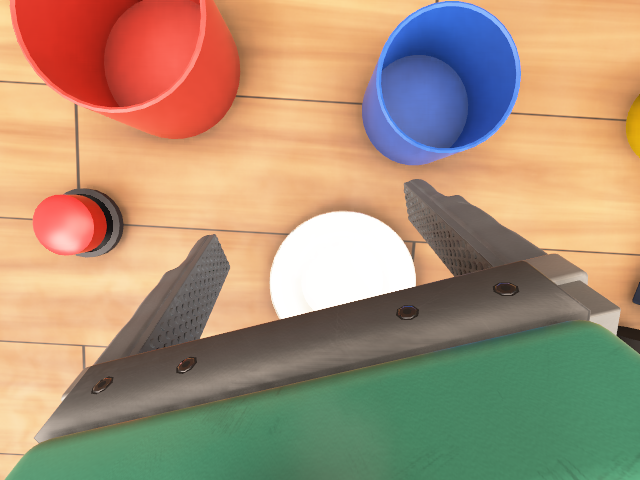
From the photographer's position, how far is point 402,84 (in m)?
0.230

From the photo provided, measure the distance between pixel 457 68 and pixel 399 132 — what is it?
0.093 meters

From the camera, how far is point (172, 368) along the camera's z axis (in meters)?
0.072

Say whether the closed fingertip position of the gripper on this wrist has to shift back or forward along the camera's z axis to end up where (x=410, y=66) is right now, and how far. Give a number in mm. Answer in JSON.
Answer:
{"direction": "forward", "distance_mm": 43}

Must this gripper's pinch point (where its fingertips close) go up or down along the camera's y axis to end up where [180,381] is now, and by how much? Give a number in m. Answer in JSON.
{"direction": "down", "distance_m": 0.038}

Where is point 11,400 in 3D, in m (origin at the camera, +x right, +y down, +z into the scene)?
(-0.255, 0.133, 0.262)

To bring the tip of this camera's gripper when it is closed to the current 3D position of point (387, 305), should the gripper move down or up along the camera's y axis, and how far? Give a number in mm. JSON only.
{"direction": "down", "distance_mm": 22}

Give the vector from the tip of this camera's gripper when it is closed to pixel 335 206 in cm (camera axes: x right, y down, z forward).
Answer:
(1.6, -1.8, 5.8)

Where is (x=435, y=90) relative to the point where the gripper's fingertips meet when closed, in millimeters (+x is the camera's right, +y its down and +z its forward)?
(88, -101, 45)

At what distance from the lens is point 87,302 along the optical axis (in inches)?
9.92

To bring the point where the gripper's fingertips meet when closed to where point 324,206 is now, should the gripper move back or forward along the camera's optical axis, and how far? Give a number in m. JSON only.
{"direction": "forward", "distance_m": 0.058}

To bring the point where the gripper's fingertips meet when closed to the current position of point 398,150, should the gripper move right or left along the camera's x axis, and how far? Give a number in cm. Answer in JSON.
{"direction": "right", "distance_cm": 5.5}

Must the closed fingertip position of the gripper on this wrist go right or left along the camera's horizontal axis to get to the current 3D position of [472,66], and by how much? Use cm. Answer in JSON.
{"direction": "right", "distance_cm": 10.5}

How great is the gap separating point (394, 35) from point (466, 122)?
0.304 ft

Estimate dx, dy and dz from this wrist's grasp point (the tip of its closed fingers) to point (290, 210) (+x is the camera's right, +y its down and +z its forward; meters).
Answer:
(-0.018, -0.015, 0.058)

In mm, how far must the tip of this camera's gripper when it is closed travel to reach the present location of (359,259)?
71

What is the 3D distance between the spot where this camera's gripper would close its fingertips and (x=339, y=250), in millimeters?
62

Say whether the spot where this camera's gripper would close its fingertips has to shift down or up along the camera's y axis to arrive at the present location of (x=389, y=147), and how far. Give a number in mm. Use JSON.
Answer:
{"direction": "up", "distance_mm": 54}

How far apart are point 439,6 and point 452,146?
89mm

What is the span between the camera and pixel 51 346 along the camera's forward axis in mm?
256
